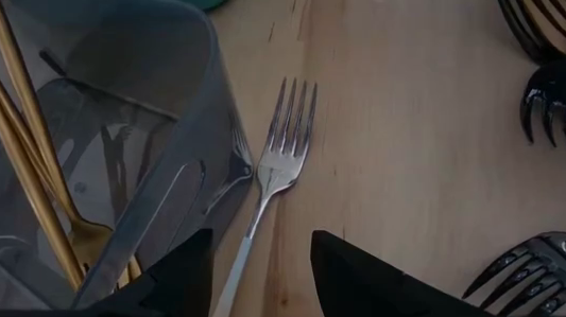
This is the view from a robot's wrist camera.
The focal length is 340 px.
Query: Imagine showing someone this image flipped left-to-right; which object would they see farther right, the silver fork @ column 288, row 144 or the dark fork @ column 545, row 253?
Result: the silver fork
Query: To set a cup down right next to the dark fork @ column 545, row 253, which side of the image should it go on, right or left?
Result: right
